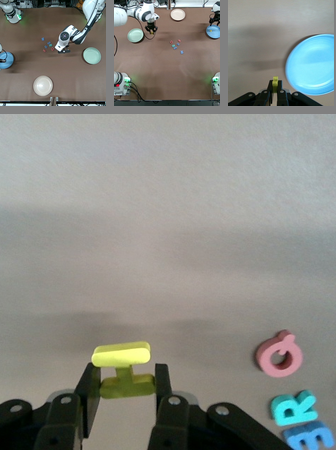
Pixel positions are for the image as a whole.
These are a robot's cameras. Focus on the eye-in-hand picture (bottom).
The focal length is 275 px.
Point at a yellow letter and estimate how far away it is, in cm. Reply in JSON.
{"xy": [121, 356], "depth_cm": 14.4}
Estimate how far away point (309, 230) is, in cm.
19.2
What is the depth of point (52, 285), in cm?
21.1
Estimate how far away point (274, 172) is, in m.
0.181
